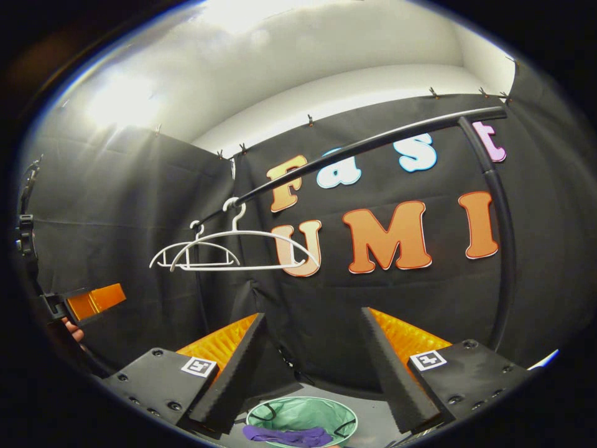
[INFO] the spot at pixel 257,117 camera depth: 90.1 in
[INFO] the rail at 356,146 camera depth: 10.8 in
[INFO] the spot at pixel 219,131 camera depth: 105.0 in
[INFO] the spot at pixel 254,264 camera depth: 49.6 in
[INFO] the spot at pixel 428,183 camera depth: 30.8 in
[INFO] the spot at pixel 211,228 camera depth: 45.2 in
